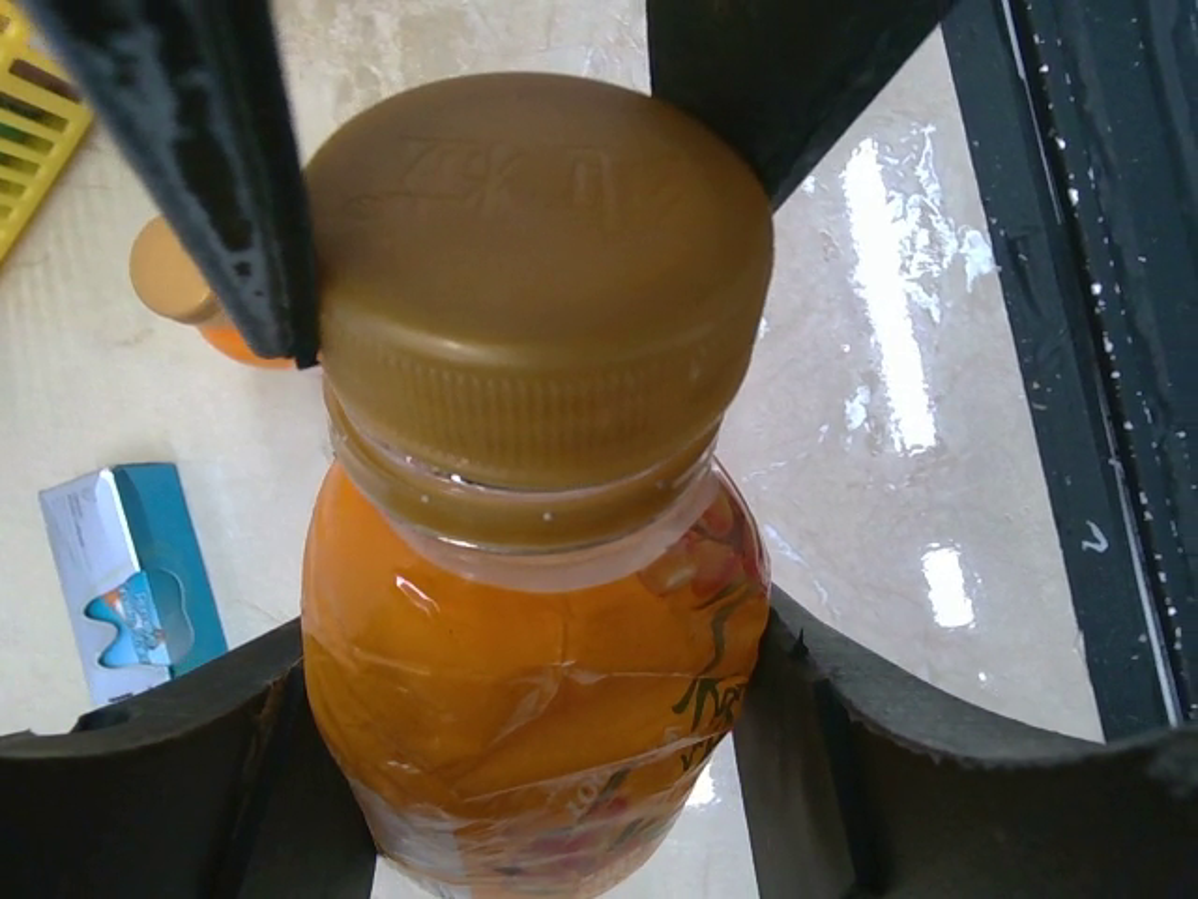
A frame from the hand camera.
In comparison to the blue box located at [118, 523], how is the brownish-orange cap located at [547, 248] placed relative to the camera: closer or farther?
closer
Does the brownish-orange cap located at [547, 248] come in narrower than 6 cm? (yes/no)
yes
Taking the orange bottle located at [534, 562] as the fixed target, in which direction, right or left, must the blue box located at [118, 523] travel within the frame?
right
